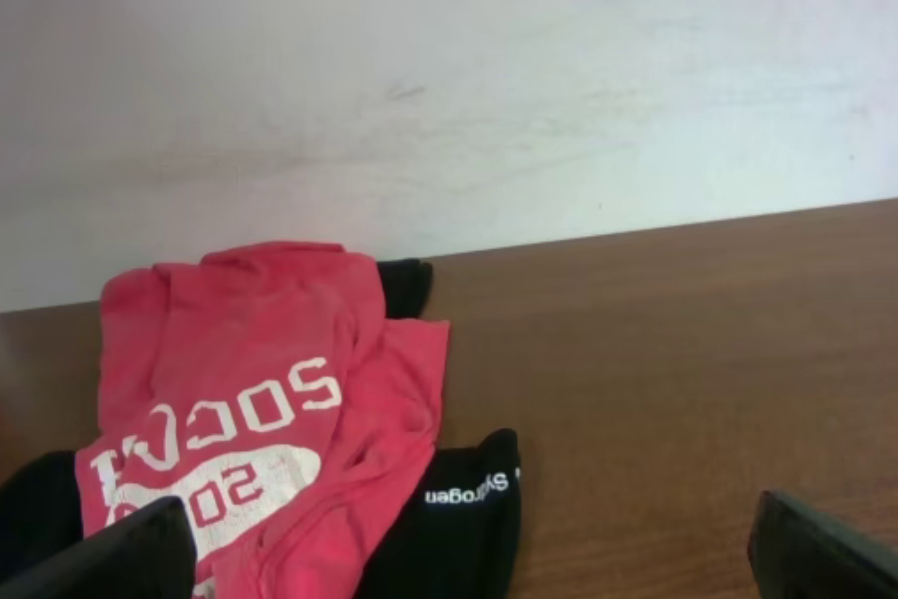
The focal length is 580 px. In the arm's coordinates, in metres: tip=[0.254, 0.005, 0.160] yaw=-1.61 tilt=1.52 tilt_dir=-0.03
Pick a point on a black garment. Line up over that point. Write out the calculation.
Black garment: at (447, 544)
Spot straight below the gripper: below the image
Offset right in the image ≈ -0.032 m
Offset up in the image ≈ 0.129 m
Image right, in the arm's axes = (cos(yaw), sin(yaw)) = (cos(-1.61), sin(-1.61)) = (-0.039, -0.999)
Image up, in the arm's axes = (-sin(yaw), cos(yaw)) = (0.999, -0.039)
Move = offset right * image right + offset up * image up = -0.032 * (-0.039, -0.999) + 0.129 * (0.999, -0.039) = (0.130, 0.027) m
New position = tip + move = (0.254, 0.005) + (0.130, 0.027) = (0.384, 0.032) m
Distance to move = sqrt(0.130^2 + 0.027^2) = 0.133 m
Lined up to begin with (within 0.02 m)? 0.133 >= 0.02, so no
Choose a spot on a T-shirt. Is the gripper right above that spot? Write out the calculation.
T-shirt: at (244, 409)
Spot straight below the gripper: below the image
Offset right in the image ≈ -0.164 m
Offset up in the image ≈ 0.227 m
Image right, in the arm's axes = (cos(yaw), sin(yaw)) = (cos(-1.61), sin(-1.61)) = (-0.039, -0.999)
Image up, in the arm's axes = (-sin(yaw), cos(yaw)) = (0.999, -0.039)
Move = offset right * image right + offset up * image up = -0.164 * (-0.039, -0.999) + 0.227 * (0.999, -0.039) = (0.233, 0.155) m
New position = tip + move = (0.254, 0.005) + (0.233, 0.155) = (0.487, 0.160) m
Distance to move = sqrt(0.233^2 + 0.155^2) = 0.280 m
Lined up (within 0.02 m)? 0.280 >= 0.02, so no
